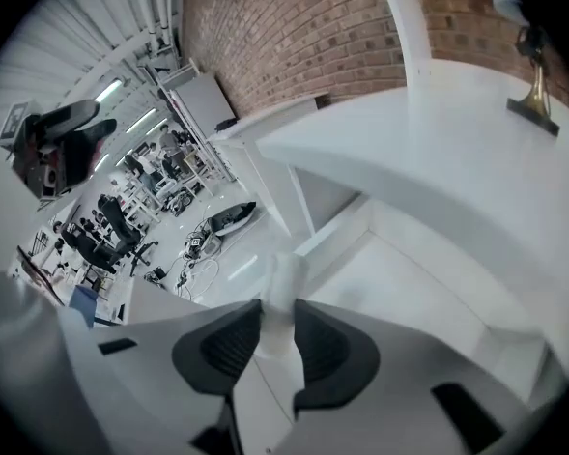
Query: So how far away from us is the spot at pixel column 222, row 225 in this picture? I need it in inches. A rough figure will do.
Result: About 53 inches from the camera.
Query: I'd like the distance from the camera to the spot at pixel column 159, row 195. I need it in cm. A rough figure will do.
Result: 237 centimeters from the camera.
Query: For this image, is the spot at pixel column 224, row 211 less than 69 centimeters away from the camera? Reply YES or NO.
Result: NO
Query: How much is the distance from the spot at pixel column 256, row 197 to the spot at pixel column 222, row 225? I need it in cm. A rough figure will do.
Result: roughly 48 centimeters
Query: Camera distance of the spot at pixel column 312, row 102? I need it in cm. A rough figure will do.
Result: The spot at pixel column 312, row 102 sits about 62 centimeters away.
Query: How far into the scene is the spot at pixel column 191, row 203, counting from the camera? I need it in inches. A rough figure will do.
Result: Around 92 inches.
